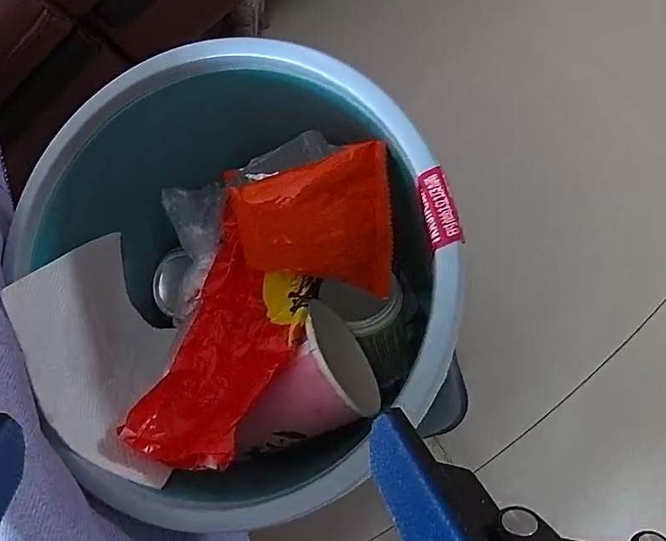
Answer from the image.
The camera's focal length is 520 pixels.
distance camera to the spot at pixel 591,185: 613 mm.
range to the spot at pixel 57,487: 169 mm.
straight-line distance the spot at pixel 184,54 to the spot at pixel 155,27: 388 mm.
